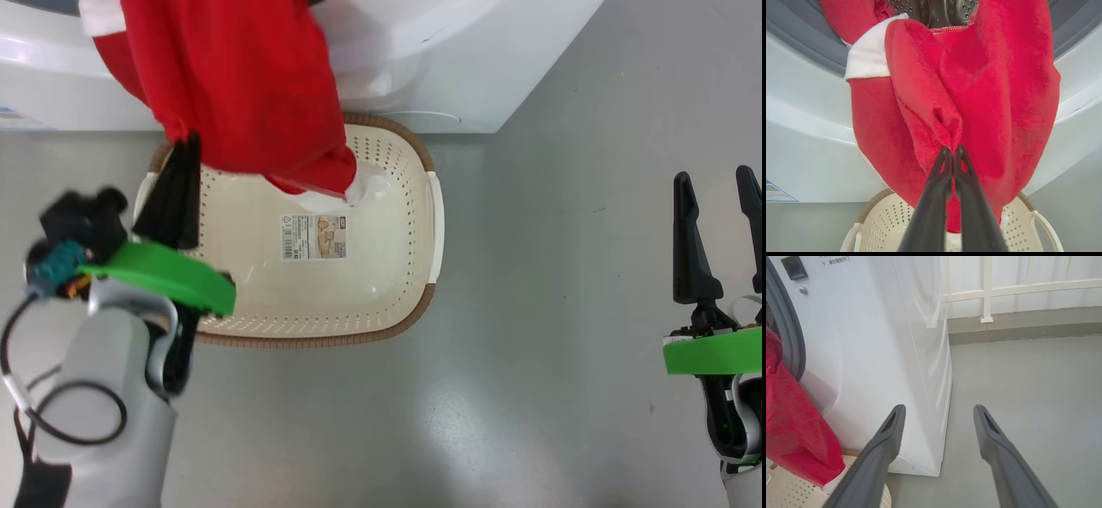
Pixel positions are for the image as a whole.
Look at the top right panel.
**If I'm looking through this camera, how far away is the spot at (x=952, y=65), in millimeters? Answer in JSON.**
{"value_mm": 129}

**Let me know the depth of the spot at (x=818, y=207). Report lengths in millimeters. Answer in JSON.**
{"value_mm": 386}

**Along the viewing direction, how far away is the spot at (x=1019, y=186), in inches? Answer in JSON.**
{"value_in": 5.8}

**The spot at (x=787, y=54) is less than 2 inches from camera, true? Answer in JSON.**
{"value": false}

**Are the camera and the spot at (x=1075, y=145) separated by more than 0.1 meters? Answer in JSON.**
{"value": true}

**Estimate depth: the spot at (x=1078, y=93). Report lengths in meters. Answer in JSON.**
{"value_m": 0.178}

